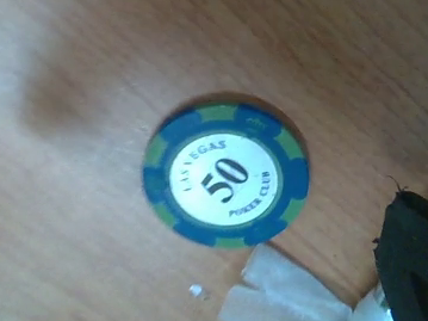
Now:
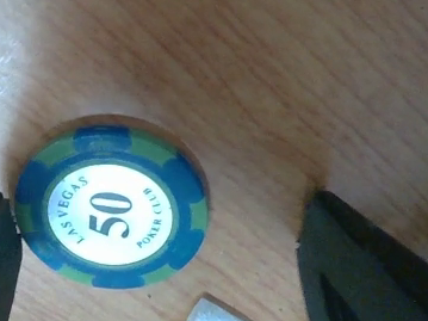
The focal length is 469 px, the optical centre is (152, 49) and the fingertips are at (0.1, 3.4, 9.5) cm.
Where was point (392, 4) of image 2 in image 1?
out of view
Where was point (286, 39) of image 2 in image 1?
[336, 3]
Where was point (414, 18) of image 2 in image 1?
out of view
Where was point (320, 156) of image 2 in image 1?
[367, 108]
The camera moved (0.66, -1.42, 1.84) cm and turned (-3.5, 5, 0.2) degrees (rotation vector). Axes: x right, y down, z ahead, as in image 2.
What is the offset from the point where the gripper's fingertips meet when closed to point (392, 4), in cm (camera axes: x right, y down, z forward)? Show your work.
Match in image 1: out of view, so can't triangulate
Depth by eye ≈ 7.9 cm
Right of the camera = (x − centre x) × depth ÷ focal length = (392 − 152) × 7.9 ÷ 469 = 4.0 cm
Down from the camera = (y − centre y) × depth ÷ focal length = (4 − 49) × 7.9 ÷ 469 = -0.8 cm
Offset = (right, down, depth) − fingertips = (4.0, -0.8, 7.9) − (0.1, 3.4, 9.5) = (3.9, -4.2, -1.6) cm
Between the fingers? no
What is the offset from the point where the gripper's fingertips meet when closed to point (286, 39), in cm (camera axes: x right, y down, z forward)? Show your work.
Match in image 1: (336, 3)
Lens distortion: small
With the camera's turn undone = (336, 3) rotated by (3.5, -5, -0.2) degrees = (291, -25)
Shift in y = -25 − 39 = -64 px
Pixels from centre = -25 − 49 = -74 px
Depth = (focal length × move down − pixels from centre × move ahead) ÷ shift = (469 × (-1.42) − (-74) × 1.84) ÷ (-64) = (-665.98 − (-136.16)) ÷ (-64) = -529.82 ÷ (-64) = 8.3 cm
Right of the camera = (x − centre x) × depth ÷ focal length = (286 − 152) × 8.3 ÷ 469 = 2.4 cm
Down from the camera = (y − centre y) × depth ÷ focal length = (39 − 49) × 8.3 ÷ 469 = -0.2 cm
Offset = (right, down, depth) − fingertips = (2.4, -0.2, 8.3) − (0.1, 3.4, 9.5) = (2.3, -3.6, -1.2) cm
Between the fingers? no
